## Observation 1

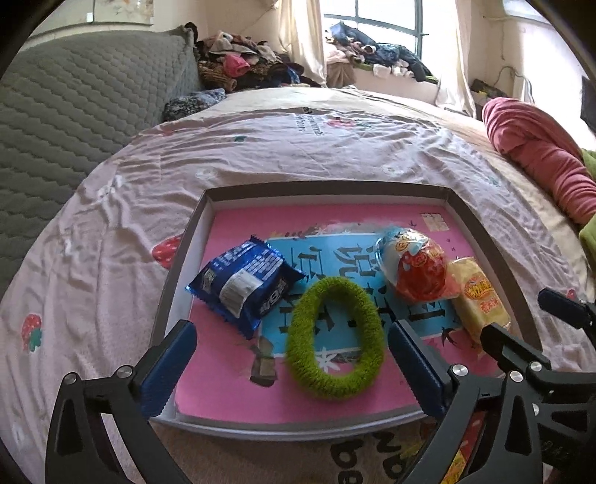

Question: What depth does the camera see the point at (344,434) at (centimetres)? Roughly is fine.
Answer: roughly 9 cm

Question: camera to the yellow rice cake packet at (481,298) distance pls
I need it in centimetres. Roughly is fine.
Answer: roughly 14 cm

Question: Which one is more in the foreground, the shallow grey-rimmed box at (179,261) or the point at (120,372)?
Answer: the point at (120,372)

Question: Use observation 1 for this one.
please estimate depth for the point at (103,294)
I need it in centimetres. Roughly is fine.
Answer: roughly 18 cm

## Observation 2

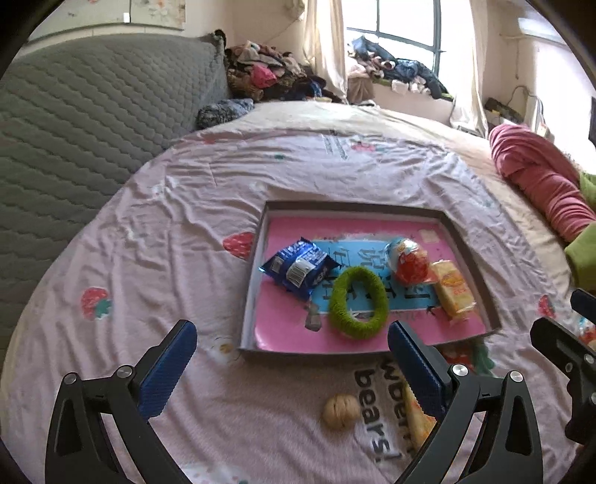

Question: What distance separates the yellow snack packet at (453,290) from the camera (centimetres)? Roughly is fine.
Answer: roughly 23 cm

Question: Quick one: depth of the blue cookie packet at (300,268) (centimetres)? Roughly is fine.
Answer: roughly 26 cm

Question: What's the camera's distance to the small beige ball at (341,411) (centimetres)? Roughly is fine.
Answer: roughly 16 cm

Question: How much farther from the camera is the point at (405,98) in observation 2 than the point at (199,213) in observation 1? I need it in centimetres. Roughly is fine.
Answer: 174 cm

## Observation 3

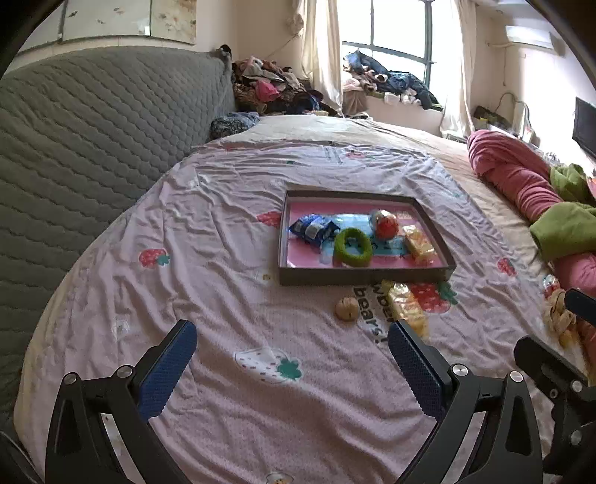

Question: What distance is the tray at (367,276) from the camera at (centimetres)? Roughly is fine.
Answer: roughly 33 cm

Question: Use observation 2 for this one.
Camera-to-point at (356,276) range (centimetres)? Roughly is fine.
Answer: roughly 26 cm

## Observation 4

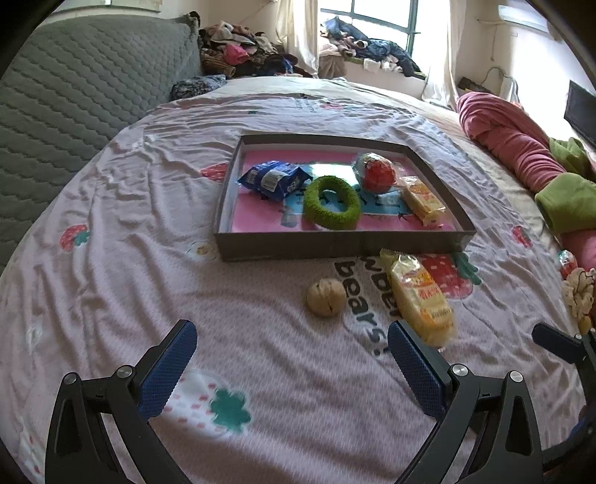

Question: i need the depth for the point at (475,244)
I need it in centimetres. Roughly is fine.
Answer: roughly 25 cm

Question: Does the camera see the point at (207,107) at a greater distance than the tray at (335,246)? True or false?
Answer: true

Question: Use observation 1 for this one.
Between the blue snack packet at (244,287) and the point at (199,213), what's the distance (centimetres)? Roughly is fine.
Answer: roughly 11 cm

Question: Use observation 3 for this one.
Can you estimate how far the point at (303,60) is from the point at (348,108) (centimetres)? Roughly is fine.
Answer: roughly 77 cm

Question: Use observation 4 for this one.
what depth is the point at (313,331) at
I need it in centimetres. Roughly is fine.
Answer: roughly 17 cm

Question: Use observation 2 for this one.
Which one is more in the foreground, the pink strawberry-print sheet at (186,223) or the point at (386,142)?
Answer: the pink strawberry-print sheet at (186,223)

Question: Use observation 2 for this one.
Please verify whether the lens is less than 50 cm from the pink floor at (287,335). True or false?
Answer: true

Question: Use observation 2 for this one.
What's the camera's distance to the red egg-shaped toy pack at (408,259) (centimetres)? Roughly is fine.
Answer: roughly 23 cm

